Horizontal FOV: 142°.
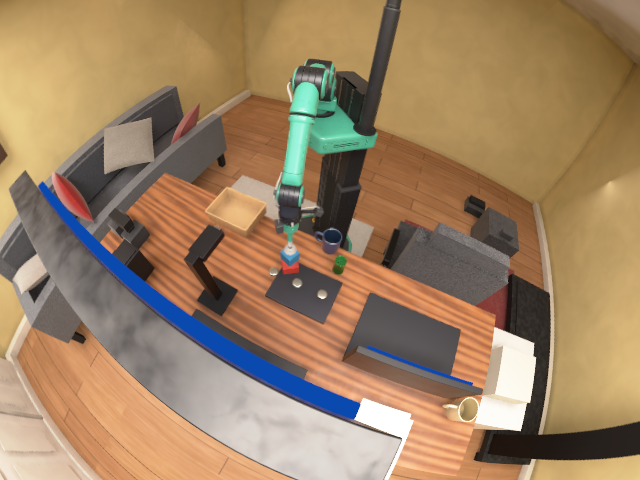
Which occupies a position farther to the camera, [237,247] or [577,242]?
[577,242]

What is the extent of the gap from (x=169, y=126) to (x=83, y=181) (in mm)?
1053

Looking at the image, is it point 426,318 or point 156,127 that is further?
point 156,127

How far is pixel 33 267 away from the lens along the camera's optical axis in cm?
95.2

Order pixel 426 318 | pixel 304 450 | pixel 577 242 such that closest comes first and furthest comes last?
pixel 304 450
pixel 426 318
pixel 577 242

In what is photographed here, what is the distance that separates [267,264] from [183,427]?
1.37 m

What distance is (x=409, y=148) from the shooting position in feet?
10.06

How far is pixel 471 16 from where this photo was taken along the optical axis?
1.59 meters

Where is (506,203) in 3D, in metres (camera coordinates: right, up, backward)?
(2.436, 0.477, -2.729)

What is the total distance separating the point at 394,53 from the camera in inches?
92.04

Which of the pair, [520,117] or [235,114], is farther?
[235,114]

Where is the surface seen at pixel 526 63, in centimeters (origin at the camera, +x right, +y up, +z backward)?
(220.9, 188.8, -164.8)

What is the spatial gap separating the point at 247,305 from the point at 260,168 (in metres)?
1.98

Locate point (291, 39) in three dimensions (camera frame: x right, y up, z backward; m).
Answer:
(-0.372, 2.619, -2.640)

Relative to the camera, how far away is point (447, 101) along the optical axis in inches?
98.64

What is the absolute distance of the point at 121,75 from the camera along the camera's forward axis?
1569 mm

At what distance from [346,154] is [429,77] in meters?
2.30

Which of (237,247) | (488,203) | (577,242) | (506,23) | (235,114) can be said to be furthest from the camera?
(235,114)

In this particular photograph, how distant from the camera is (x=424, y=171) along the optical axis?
9.280 ft

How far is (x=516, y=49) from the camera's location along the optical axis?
1.60 metres

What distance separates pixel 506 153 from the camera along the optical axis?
2.58m

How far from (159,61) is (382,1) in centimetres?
247.0

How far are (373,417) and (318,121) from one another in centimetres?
107.1
